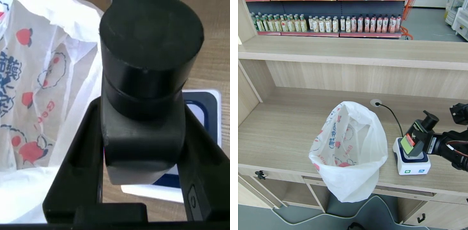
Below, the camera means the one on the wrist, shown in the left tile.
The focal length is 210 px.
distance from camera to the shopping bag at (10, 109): 34.5cm
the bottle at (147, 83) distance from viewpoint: 5.7cm
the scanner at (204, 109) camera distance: 18.6cm
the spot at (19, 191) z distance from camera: 22.8cm
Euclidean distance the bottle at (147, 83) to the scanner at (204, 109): 14.8cm
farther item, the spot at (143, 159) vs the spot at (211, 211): The spot at (143, 159)
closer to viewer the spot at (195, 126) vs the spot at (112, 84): The spot at (112, 84)
